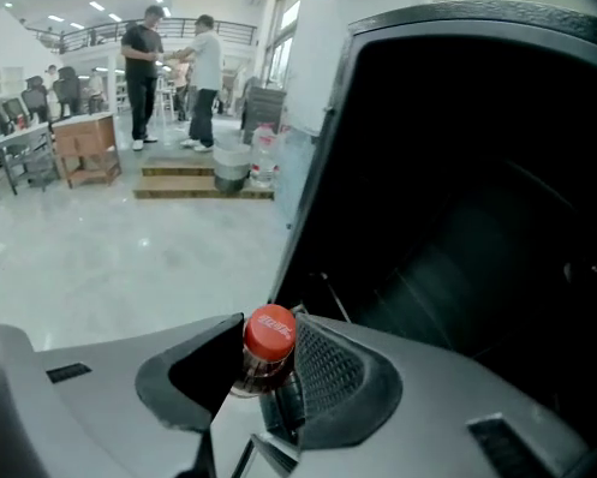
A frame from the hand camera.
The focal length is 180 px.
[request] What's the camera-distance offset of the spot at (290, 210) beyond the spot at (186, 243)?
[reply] Roughly 41.1 centimeters
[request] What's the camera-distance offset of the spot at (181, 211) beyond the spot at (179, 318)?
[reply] Roughly 59.7 centimeters
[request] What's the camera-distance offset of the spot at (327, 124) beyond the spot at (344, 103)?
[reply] Roughly 2.6 centimeters
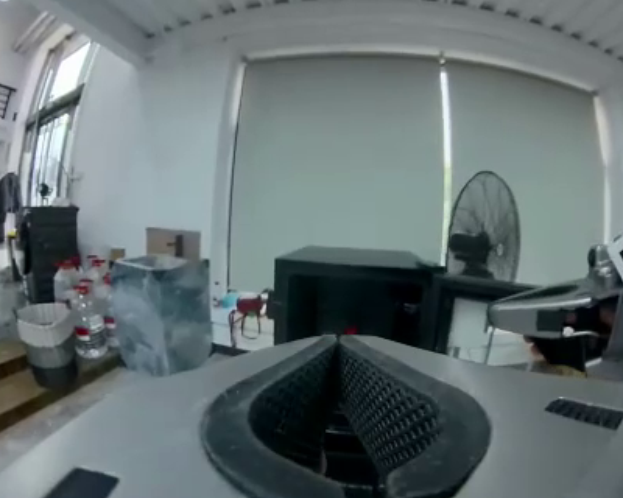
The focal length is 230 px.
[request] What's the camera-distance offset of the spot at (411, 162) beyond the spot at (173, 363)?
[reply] Roughly 22.2 centimeters
